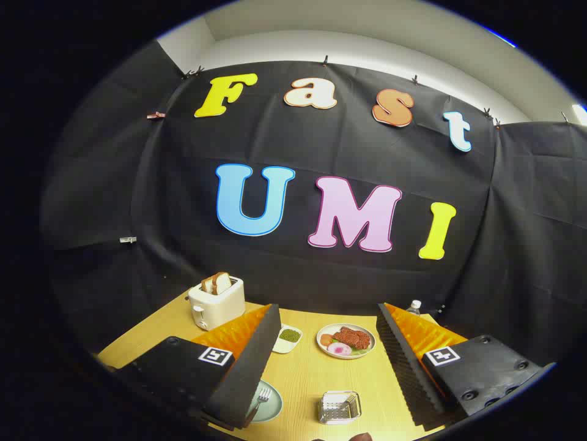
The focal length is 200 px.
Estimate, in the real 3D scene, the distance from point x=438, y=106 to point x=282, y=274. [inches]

44.7 inches

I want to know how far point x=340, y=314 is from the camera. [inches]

31.0 inches

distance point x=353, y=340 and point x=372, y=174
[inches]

26.9 inches

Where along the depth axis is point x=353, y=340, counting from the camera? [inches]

20.5 inches

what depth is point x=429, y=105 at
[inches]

24.3 inches

